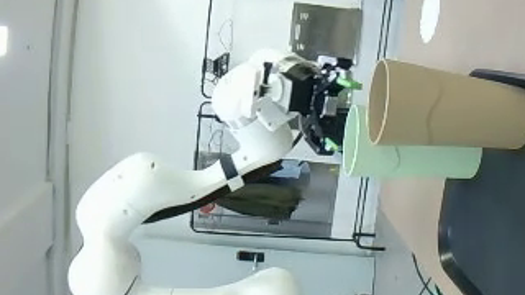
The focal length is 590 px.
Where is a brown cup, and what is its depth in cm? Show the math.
Position in the image: (420, 105)
Endpoints: (449, 145), (451, 73)
Span in pixels = sqrt((451 - 449)^2 + (145 - 73)^2) = 72 px
Physical span: about 7.1 cm
Depth = focal length * physical span / span in pixels = 590 * 7.1 / 72 = 58.2 cm
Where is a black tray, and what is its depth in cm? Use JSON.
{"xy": [515, 225], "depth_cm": 60.1}
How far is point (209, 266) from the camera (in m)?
4.437
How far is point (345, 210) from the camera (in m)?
4.576
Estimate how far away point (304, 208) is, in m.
4.538
